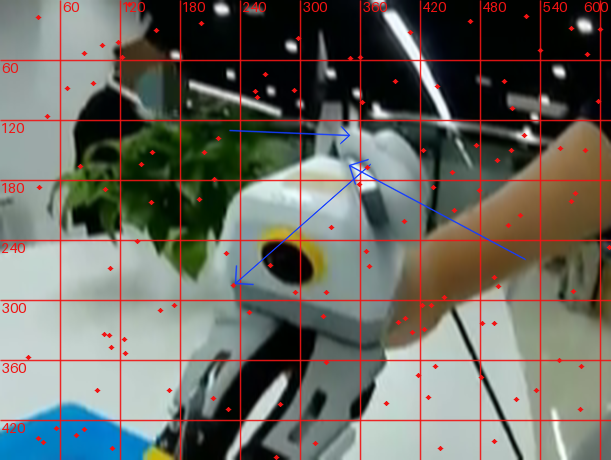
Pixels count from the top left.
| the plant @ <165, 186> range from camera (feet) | 2.2 |
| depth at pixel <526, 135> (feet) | 18.1 |
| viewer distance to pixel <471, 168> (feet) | 18.6 |
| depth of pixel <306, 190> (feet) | 0.6 |
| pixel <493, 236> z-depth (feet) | 0.9 |
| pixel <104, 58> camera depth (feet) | 10.7 |
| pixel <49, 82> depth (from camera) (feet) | 9.2 |
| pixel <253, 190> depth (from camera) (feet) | 0.6 |
